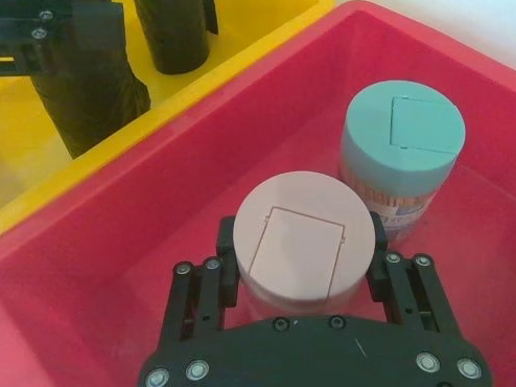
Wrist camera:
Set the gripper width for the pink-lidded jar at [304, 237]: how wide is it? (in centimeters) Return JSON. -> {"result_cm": 5.0}
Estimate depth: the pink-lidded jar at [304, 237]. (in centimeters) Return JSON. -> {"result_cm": 14.4}
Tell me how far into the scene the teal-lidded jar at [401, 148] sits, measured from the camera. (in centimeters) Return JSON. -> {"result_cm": 16.3}
